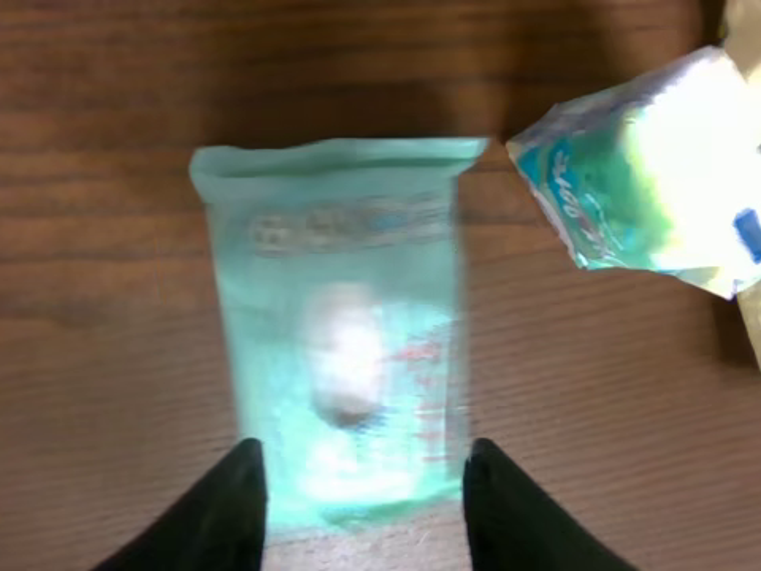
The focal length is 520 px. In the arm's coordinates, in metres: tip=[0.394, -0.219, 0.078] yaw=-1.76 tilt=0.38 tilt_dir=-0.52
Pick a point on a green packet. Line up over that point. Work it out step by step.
Green packet: at (336, 349)
Going straight down, the gripper lands at: (326, 363)
Gap right in the image: about 0.003 m
Gap up in the image: about 0.005 m
Image right, in the arm's axes = (cos(yaw), sin(yaw)) = (cos(-1.76), sin(-1.76)) = (-0.188, -0.982)
Image up, in the arm's axes = (-sin(yaw), cos(yaw)) = (0.982, -0.188)
Move = gap right * image right + gap up * image up = 0.003 * (-0.188, -0.982) + 0.005 * (0.982, -0.188) = (0.004, -0.004) m
Goal = tip + move = (0.394, -0.219) + (0.004, -0.004) = (0.398, -0.223) m
Length of the move = sqrt(0.004^2 + (-0.004)^2) = 0.006 m
Already lined up (within 0.02 m)? 0.006 < 0.02, so yes
